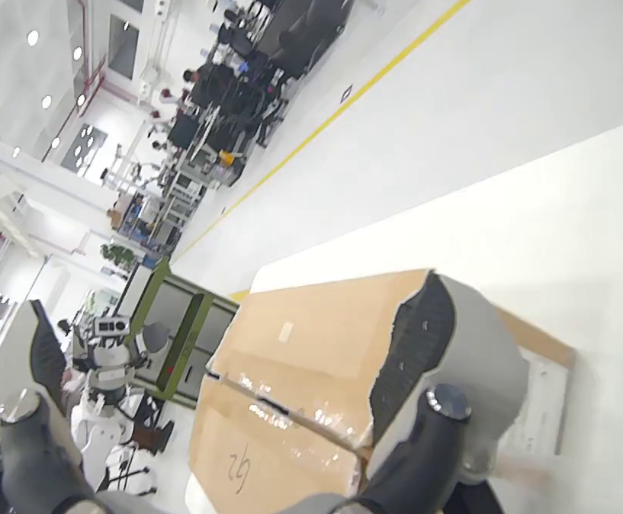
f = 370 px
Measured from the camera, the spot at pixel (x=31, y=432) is 6.0 cm away.
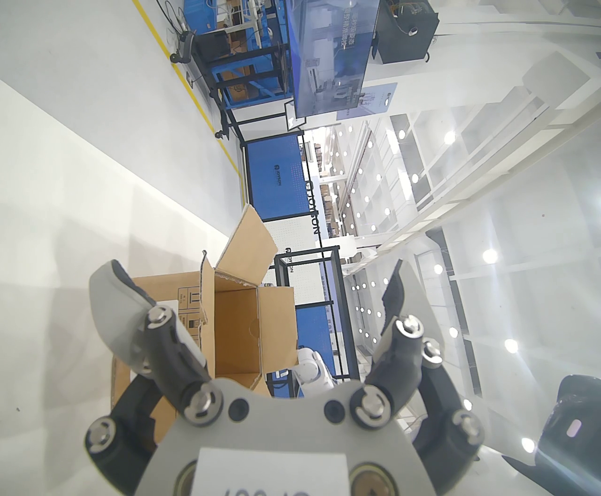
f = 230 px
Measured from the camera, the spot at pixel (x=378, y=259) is 667.5 cm away.
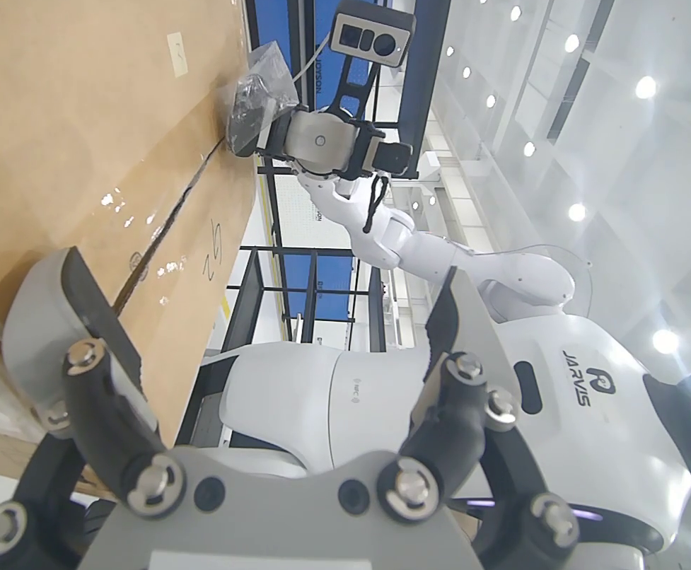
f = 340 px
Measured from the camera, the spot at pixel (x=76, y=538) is 6.4 cm away.
